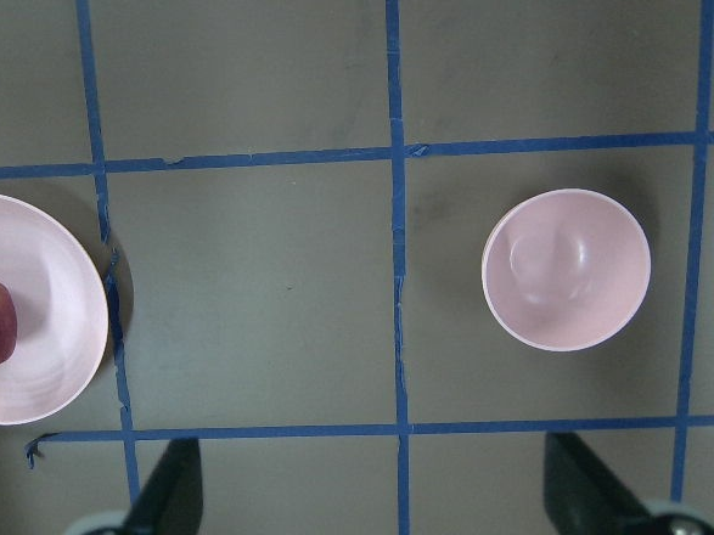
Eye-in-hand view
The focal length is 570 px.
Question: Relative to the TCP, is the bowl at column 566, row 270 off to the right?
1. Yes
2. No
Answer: 1

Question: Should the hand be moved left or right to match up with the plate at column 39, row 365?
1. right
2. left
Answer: 2

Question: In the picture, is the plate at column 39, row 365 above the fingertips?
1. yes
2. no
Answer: 1

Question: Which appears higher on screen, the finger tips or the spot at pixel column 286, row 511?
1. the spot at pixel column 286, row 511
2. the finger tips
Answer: 2

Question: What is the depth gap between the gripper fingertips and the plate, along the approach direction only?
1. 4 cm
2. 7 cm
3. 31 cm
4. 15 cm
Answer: 3

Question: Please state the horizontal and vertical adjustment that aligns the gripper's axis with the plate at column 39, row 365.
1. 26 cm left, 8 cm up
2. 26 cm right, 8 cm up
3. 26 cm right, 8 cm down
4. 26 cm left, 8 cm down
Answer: 4

